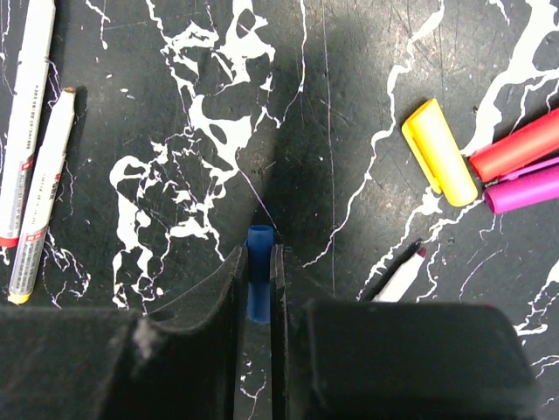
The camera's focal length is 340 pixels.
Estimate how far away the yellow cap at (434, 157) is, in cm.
11.9
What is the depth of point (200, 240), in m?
0.167
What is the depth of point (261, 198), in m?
0.153
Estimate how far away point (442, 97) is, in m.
0.126
